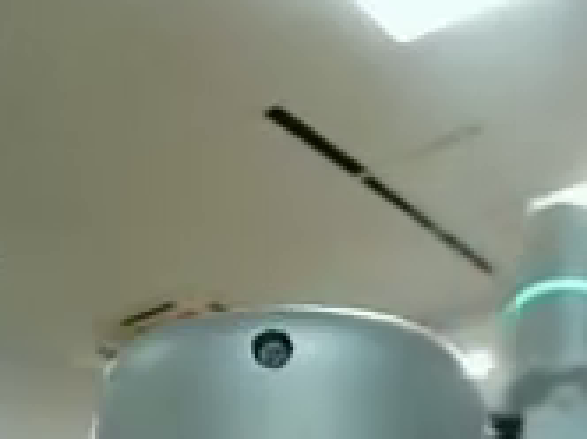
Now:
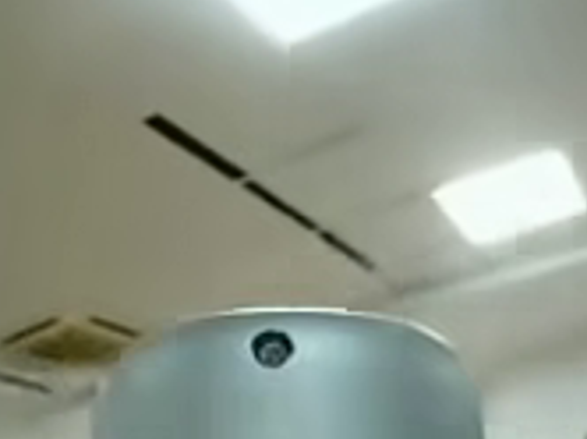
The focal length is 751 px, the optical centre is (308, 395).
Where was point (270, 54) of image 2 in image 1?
[386, 53]
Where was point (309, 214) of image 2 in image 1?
[428, 213]
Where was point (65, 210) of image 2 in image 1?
[186, 197]
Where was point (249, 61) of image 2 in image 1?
[366, 59]
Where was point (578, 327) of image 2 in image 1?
out of view
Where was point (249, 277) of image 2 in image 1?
[366, 273]
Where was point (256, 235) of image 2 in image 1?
[375, 231]
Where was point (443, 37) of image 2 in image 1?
[557, 40]
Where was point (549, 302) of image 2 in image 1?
out of view
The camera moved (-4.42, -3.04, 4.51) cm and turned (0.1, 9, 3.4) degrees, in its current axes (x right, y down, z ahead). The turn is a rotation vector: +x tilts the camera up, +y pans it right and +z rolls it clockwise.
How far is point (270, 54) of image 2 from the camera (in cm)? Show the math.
Same point in image 1: (386, 53)
Lens distortion: too large to triangulate
Estimated depth ≈ 228.9 cm
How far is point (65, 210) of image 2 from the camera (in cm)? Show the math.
Same point in image 1: (186, 197)
Lens distortion: too large to triangulate
Estimated depth ≈ 302.4 cm
